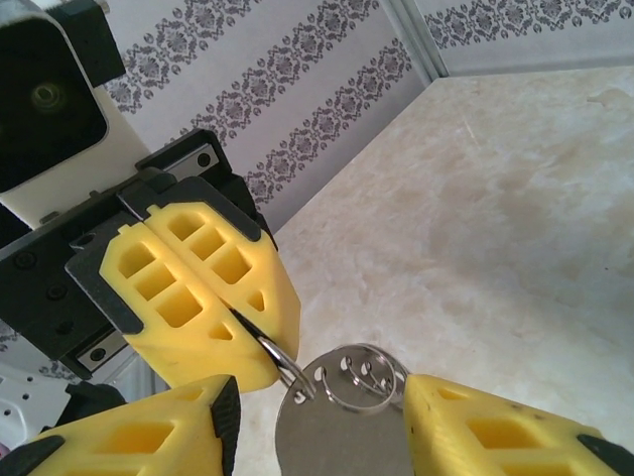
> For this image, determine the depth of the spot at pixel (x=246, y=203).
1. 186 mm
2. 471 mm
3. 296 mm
1. 186 mm
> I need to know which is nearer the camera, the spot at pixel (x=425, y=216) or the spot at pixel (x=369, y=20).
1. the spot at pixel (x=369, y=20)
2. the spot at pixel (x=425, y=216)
2. the spot at pixel (x=425, y=216)
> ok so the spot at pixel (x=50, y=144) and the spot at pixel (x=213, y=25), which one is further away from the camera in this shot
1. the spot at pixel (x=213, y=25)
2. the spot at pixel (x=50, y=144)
1. the spot at pixel (x=213, y=25)
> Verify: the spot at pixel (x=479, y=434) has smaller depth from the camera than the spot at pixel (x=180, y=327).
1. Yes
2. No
1. Yes
